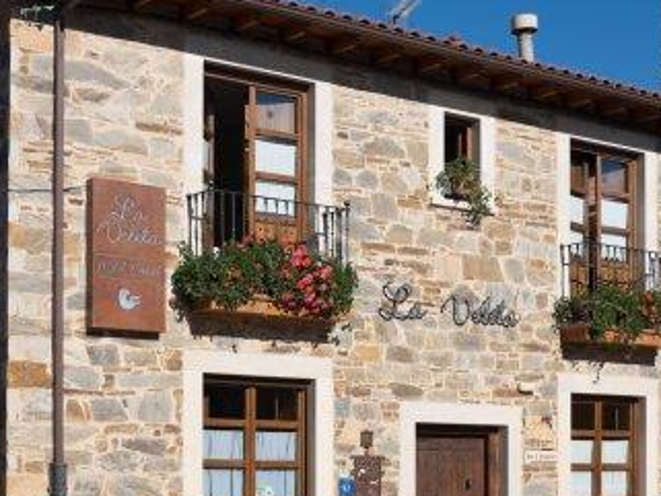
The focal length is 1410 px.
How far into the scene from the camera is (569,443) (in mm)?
15514

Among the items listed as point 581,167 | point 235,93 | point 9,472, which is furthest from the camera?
point 581,167

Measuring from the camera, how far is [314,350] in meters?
13.6

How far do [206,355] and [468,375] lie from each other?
3241mm

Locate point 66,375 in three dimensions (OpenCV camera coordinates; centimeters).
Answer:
(-225, 109, 1201)

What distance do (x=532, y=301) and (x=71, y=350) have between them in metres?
5.56

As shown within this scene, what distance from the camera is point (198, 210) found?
1290 cm

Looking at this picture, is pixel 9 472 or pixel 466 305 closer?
pixel 9 472

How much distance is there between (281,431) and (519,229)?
372cm

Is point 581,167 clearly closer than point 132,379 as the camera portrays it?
No

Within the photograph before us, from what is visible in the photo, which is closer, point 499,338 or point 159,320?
point 159,320

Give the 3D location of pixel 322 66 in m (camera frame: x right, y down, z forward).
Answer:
(-0.08, -1.79, 13.97)

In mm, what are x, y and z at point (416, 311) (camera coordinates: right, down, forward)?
(881, 650, 14358)

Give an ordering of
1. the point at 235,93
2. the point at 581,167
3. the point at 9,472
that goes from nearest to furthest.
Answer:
the point at 9,472 → the point at 235,93 → the point at 581,167

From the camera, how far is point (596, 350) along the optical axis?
15.9 metres

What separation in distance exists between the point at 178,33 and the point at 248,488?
4.27 m

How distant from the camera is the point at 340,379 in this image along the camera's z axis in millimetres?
13737

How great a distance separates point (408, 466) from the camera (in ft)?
46.4

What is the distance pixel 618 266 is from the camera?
642 inches

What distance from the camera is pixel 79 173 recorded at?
40.3ft

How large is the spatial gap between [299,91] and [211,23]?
4.02ft

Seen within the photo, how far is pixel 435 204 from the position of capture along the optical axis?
48.1 ft

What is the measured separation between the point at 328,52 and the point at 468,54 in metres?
1.51
